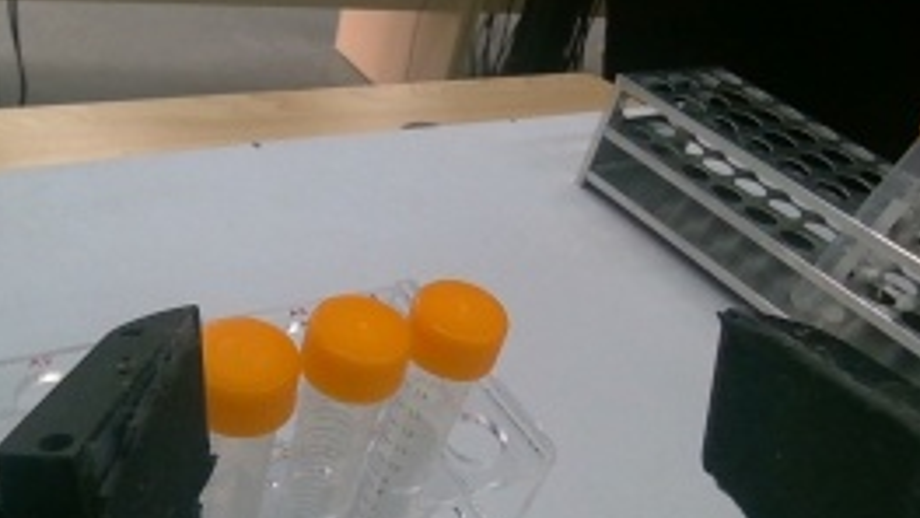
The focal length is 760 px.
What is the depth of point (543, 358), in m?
0.348
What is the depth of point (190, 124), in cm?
48.0
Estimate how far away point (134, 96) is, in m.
1.896
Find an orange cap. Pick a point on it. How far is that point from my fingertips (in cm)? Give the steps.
Where the fingertips would meet: at (448, 360), depth ≈ 11.2 cm
Orange cap: at (250, 355), depth ≈ 13.5 cm
Ahead = object depth - fingertip depth = 13.5 - 11.2 = 2.3 cm
Right of the fingertips ≈ -3.3 cm
Down from the fingertips ≈ 0.0 cm
Straight-line distance = sqrt(ahead^2 + right^2 + down^2) = sqrt(2.3^2 + (-3.3)^2 + 0.0^2) = 4.0 cm
